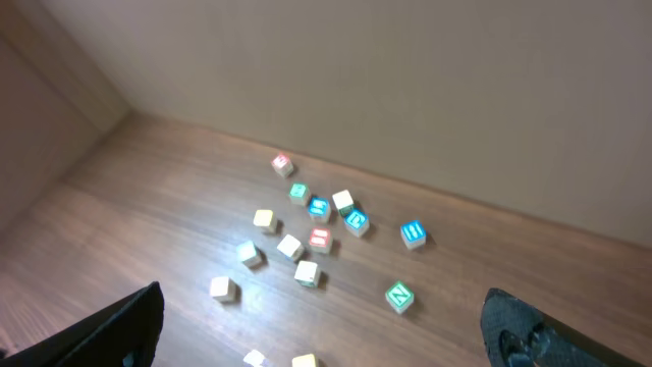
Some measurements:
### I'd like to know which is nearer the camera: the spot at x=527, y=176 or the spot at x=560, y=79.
It's the spot at x=560, y=79.

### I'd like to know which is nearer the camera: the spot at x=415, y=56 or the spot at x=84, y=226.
It's the spot at x=415, y=56.

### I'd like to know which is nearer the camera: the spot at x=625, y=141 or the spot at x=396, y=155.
It's the spot at x=625, y=141.

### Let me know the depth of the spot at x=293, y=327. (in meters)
Close to 0.509 meters.

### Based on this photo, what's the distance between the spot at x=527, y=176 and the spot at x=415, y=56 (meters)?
It comes to 0.243 meters.

